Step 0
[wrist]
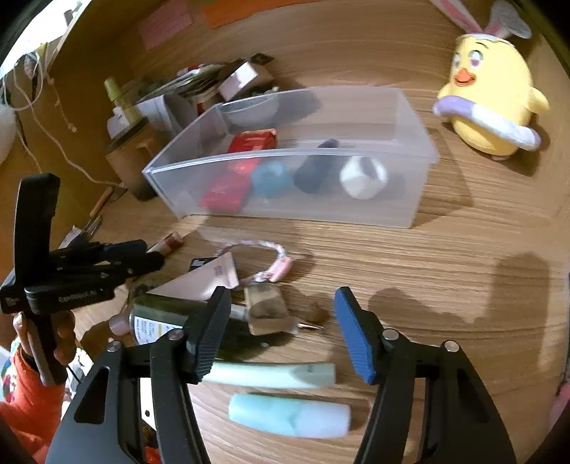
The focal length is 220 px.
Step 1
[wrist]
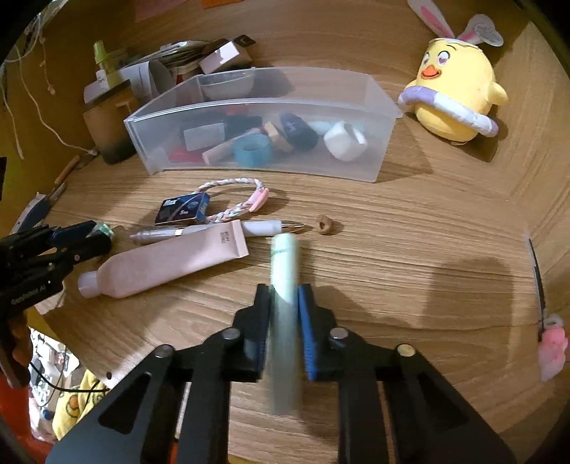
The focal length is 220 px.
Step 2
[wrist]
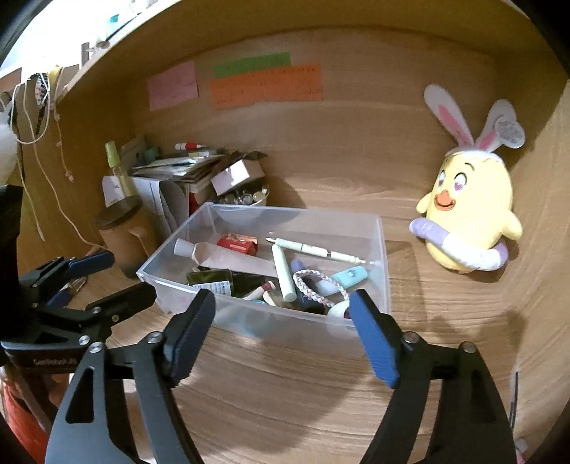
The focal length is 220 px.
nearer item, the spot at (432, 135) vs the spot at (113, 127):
the spot at (432, 135)
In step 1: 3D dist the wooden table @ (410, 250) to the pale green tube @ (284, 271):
97 millimeters
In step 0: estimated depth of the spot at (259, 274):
162 millimeters
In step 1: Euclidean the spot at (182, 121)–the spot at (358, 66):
338 millimeters
